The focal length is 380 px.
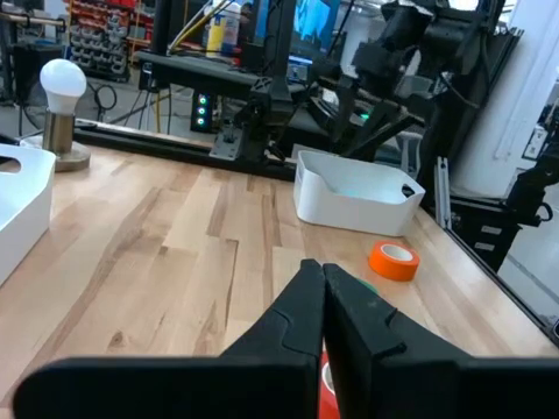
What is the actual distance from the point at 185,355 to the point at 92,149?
0.514 meters

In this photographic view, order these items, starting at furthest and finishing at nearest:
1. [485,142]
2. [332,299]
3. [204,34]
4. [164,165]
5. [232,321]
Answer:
[485,142] > [204,34] > [164,165] > [232,321] > [332,299]

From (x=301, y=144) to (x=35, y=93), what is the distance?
3185 millimetres

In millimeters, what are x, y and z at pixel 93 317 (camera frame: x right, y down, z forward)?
(-158, 92, 322)

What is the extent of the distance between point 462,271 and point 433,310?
14.1 centimetres

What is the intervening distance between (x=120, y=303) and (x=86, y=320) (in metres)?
0.033

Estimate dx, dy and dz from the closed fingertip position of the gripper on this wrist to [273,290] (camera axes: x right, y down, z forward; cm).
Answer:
(-1.9, 6.8, 30.3)

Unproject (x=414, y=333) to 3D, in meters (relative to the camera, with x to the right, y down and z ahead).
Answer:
(0.023, 0.022, 0.064)

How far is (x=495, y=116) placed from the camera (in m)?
3.493

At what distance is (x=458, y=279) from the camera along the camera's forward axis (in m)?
0.520

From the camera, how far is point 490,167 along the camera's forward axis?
3.544 m

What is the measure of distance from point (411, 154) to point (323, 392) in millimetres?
728

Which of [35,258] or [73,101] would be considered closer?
[35,258]

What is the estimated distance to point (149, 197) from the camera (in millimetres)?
555

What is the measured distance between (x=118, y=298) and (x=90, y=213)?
0.173 metres

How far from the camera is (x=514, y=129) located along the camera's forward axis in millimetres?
3403

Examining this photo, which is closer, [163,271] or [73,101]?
[163,271]

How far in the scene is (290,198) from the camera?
67.0cm

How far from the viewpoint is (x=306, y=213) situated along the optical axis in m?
0.590

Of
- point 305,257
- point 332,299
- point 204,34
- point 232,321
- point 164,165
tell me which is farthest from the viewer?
point 204,34

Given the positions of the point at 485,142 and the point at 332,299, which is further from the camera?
the point at 485,142

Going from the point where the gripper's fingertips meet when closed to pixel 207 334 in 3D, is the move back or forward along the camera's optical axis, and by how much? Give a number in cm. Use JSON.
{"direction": "forward", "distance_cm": 22.4}

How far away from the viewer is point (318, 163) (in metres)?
0.682

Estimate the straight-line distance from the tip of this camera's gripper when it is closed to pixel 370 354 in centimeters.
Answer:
4.8

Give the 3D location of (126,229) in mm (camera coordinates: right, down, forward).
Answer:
(-186, 25, 461)

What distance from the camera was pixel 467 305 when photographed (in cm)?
46.3

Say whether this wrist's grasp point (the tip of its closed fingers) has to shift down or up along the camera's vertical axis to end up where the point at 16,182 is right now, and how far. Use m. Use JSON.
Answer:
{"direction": "up", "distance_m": 0.050}
